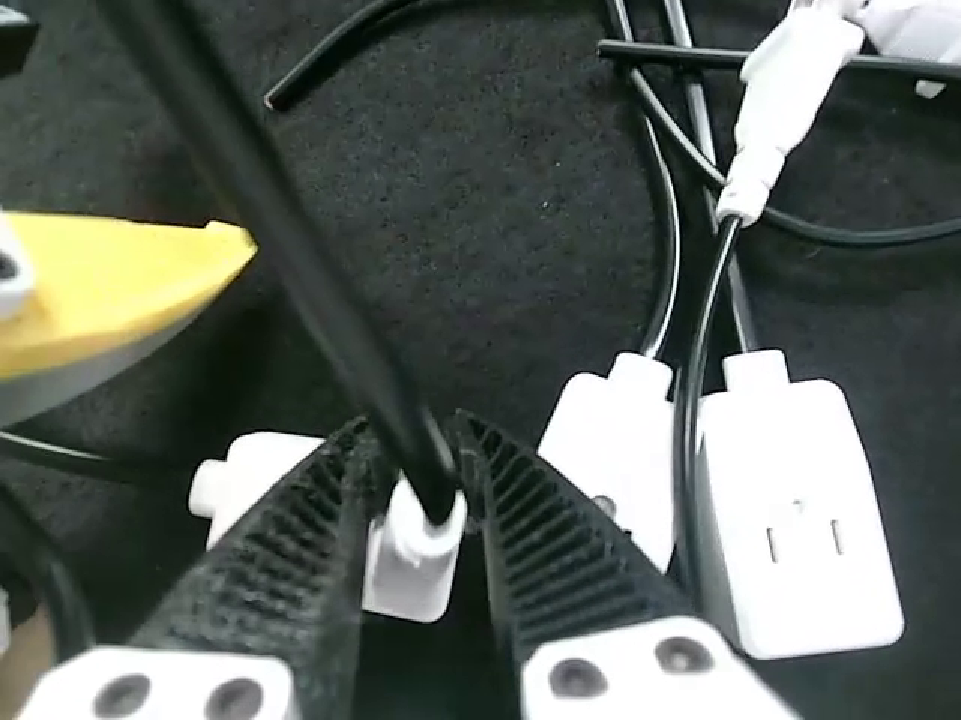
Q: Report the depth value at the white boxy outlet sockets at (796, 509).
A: Approximately 135 mm.
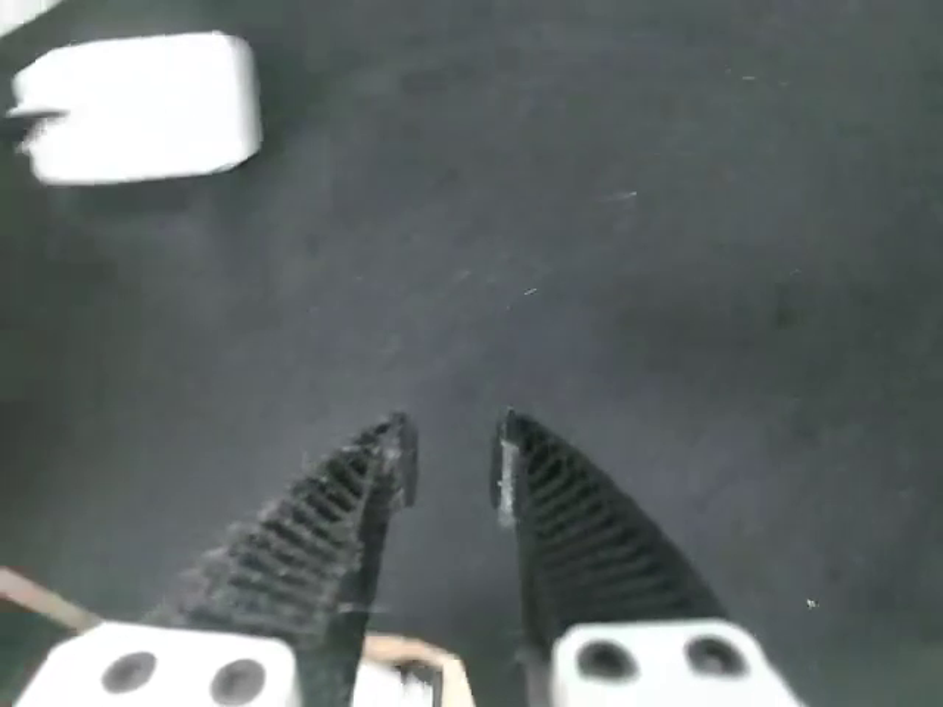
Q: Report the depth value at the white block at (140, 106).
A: Approximately 183 mm.
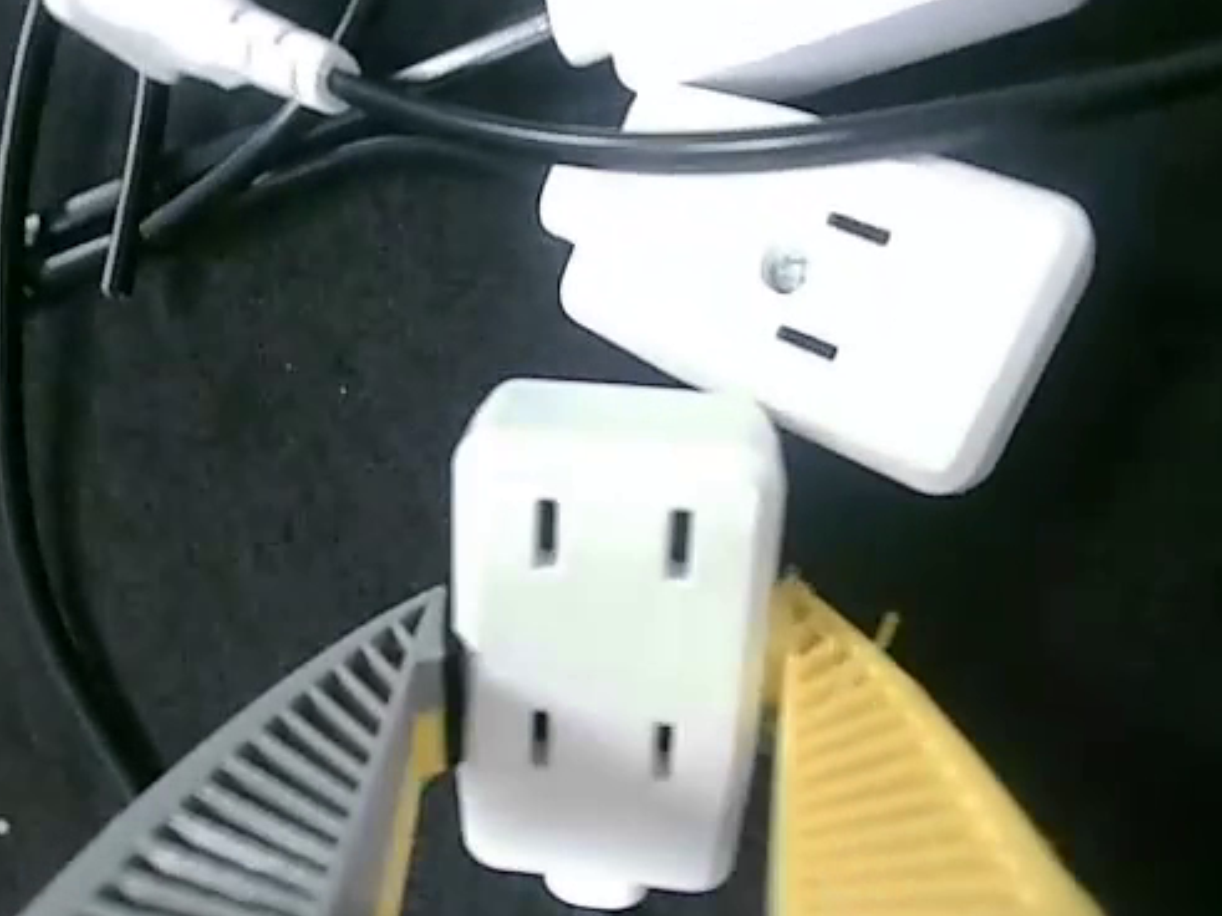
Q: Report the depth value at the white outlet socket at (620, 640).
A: Approximately 112 mm.
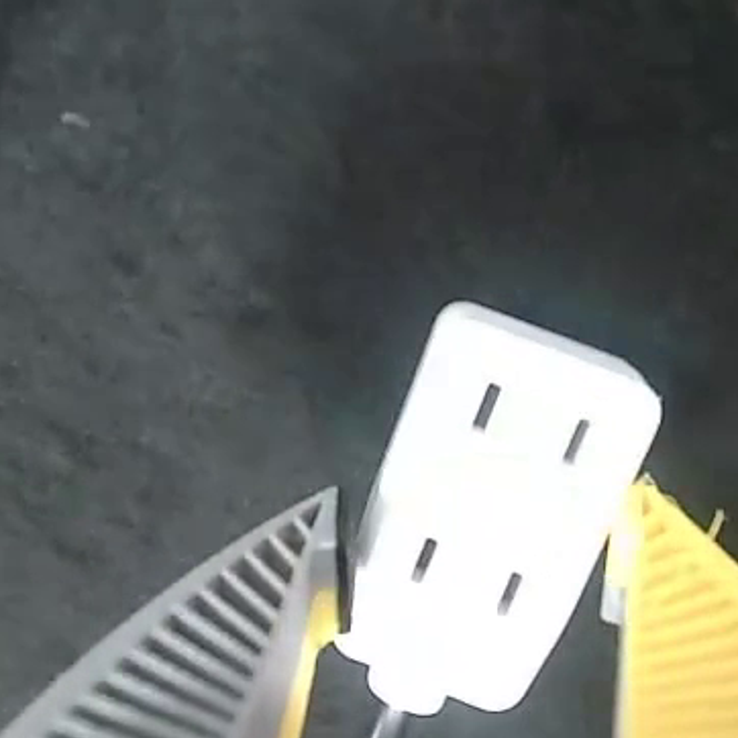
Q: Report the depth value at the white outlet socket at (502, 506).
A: Approximately 121 mm.
